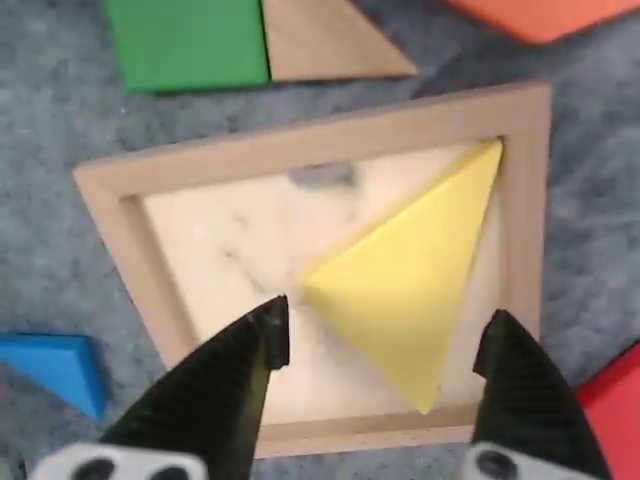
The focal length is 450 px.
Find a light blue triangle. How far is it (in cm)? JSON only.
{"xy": [50, 365], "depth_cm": 15.4}
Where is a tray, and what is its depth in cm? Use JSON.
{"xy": [301, 150], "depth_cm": 11.7}
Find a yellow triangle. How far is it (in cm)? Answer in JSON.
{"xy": [420, 290], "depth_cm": 14.0}
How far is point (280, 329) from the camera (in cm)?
11.3
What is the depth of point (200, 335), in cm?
15.6
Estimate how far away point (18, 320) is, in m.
0.159
